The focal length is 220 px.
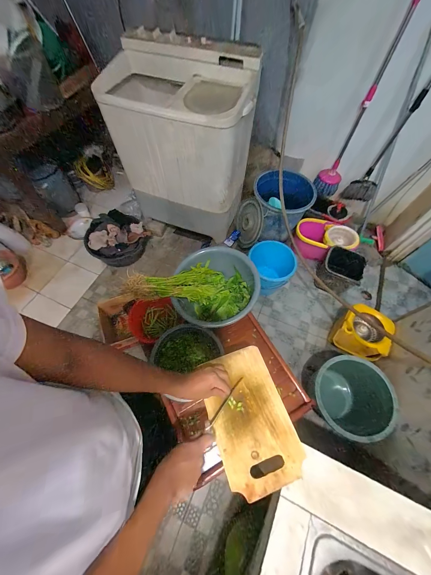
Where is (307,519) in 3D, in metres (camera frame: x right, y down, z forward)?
(0.227, 0.570, 0.536)

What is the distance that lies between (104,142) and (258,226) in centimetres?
123.3

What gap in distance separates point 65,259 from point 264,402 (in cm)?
178.2

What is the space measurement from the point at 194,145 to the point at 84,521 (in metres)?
1.41

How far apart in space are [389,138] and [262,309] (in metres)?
1.31

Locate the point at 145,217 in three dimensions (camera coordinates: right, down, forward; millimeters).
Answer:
(-535, -535, 1676)

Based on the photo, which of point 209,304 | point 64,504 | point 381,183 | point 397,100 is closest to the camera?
point 64,504

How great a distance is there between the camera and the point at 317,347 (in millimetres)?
1420

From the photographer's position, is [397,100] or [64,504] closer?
[64,504]

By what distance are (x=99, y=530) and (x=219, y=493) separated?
3.521 ft

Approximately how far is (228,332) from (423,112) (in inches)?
62.97

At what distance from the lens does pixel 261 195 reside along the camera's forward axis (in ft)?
4.93

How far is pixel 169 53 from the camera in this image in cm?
103.1

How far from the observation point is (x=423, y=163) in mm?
1432

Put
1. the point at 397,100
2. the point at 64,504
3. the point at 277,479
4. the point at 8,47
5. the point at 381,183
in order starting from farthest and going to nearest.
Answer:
the point at 381,183 → the point at 397,100 → the point at 8,47 → the point at 277,479 → the point at 64,504

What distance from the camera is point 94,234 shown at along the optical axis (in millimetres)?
1491

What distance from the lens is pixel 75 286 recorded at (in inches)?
60.76

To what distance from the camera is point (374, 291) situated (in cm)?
162.3

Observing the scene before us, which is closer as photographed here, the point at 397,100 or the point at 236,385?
the point at 236,385

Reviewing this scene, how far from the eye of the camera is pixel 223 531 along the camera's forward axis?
3.241ft

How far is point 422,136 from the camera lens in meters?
1.32

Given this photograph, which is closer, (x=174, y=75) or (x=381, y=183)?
(x=174, y=75)

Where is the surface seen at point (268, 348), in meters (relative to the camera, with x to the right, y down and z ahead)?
(0.195, 0.225, 0.800)
